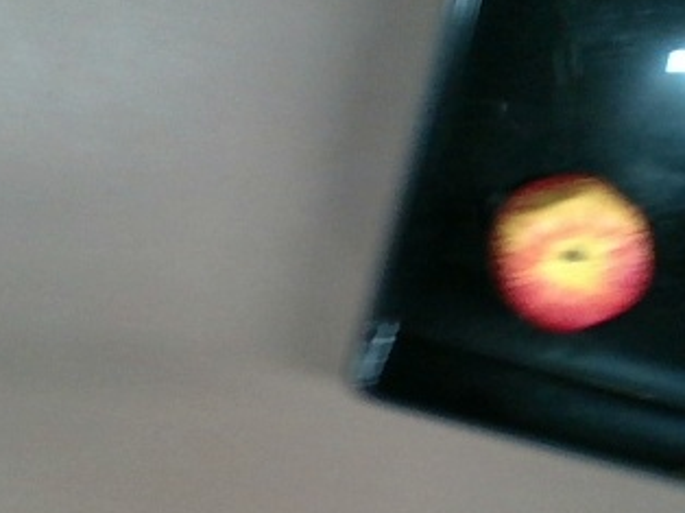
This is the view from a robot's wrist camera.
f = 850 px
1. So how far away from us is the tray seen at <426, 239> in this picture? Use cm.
~45.9 cm.
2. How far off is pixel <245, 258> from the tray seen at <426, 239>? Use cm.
~10.0 cm.
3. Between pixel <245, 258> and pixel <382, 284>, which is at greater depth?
Pixel <245, 258>.
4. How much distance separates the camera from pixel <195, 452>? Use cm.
~49.4 cm.
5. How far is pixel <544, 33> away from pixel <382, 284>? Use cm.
~16.7 cm.
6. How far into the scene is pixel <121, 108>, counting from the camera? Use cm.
~46.4 cm.
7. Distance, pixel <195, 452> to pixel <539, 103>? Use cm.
~27.5 cm.
